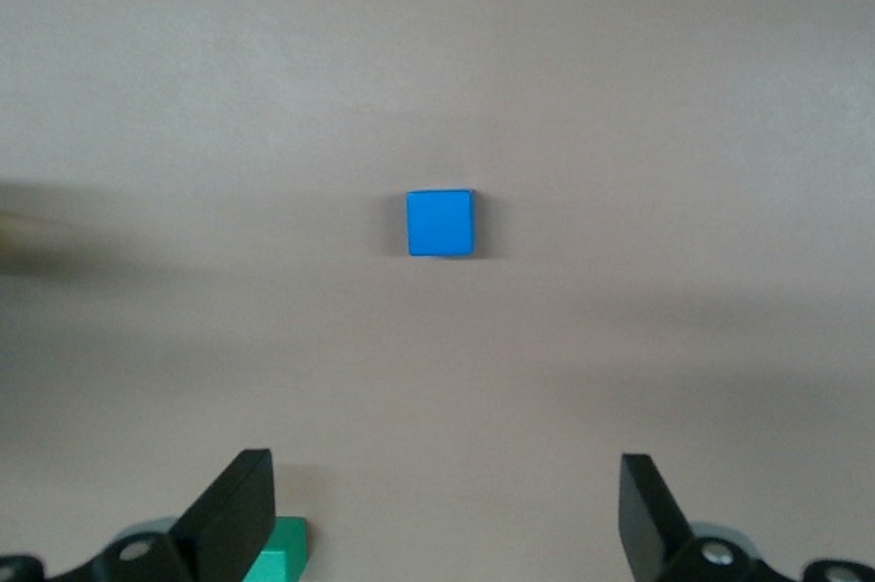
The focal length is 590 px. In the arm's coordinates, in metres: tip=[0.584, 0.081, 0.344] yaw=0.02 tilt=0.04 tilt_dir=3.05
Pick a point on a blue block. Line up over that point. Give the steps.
Blue block: pixel (438, 214)
Going straight down, the gripper lands at: (490, 277)
Offset right in the image ≈ -0.038 m
Offset up in the image ≈ 0.058 m
Image right, in the arm's axes = (cos(yaw), sin(yaw)) = (cos(0.02), sin(0.02)) = (1.000, 0.020)
Image up, in the arm's axes = (-sin(yaw), cos(yaw)) = (-0.020, 1.000)
Move = offset right · image right + offset up · image up = -0.038 · (1.000, 0.020) + 0.058 · (-0.020, 1.000) = (-0.039, 0.057) m
Target = tip + move = (0.584, 0.081) + (-0.039, 0.057) = (0.545, 0.138) m
Distance to move = √((-0.039)² + 0.057²) = 0.069 m
Already lined up (within 0.02 m)? 0.069 ≥ 0.02, so no
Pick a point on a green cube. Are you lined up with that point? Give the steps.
Green cube: pixel (272, 578)
Going straight down, the gripper lands at: (490, 277)
Offset right in the image ≈ -0.191 m
Offset up in the image ≈ -0.254 m
Image right, in the arm's axes = (cos(yaw), sin(yaw)) = (cos(0.02), sin(0.02)) = (1.000, 0.020)
Image up, in the arm's axes = (-sin(yaw), cos(yaw)) = (-0.020, 1.000)
Move = offset right · image right + offset up · image up = -0.191 · (1.000, 0.020) + (-0.254) · (-0.020, 1.000) = (-0.186, -0.258) m
Target = tip + move = (0.584, 0.081) + (-0.186, -0.258) = (0.398, -0.177) m
Distance to move = √((-0.186)² + (-0.258)²) = 0.318 m
Lined up (within 0.02 m)? 0.318 ≥ 0.02, so no
